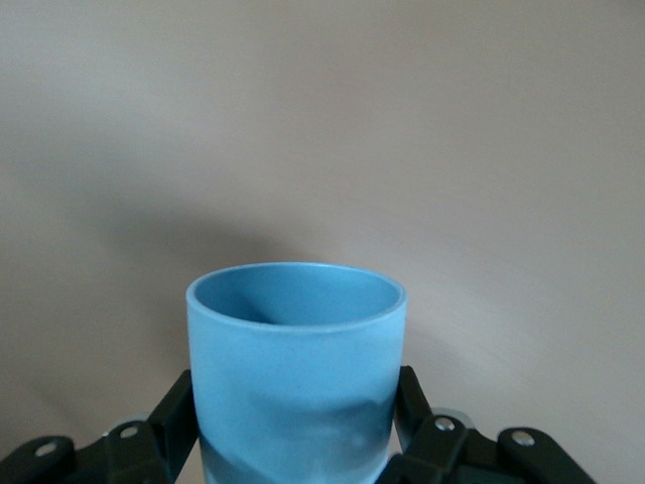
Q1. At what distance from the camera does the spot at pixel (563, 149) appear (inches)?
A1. Depth: 10.8 in.

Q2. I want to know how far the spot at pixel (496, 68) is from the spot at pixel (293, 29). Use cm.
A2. Roughly 14.7 cm in a straight line.

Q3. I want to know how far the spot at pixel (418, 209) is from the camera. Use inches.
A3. The depth is 10.7 in.

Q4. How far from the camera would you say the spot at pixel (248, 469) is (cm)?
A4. Close to 11.7 cm.

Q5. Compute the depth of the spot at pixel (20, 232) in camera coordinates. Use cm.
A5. That's 26.3 cm.

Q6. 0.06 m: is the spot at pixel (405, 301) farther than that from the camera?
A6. Yes.

